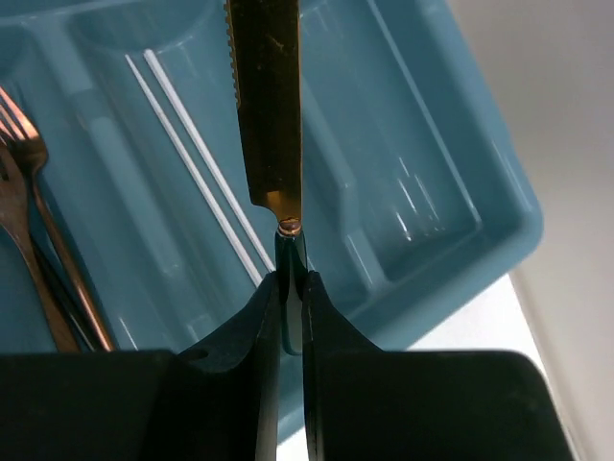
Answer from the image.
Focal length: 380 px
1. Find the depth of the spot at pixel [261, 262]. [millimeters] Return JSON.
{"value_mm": 292}
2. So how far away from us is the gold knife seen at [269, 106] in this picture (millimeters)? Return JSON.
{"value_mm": 94}
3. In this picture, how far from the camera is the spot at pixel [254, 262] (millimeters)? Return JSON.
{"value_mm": 290}
